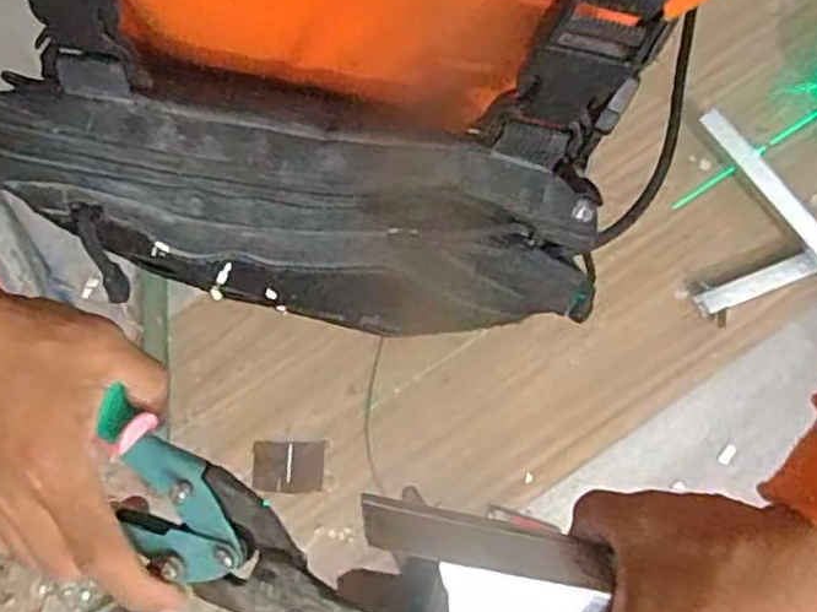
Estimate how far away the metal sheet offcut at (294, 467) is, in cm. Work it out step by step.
Edge pixels: (252, 467), (324, 467)
Actual span ≈ 12.5 cm
Apparent span = 324 − 252 = 72 px
Focal length ≈ 780 px
Depth = focal length × actual span / apparent span = 780 × 12.5 / 72 = 135.4 cm
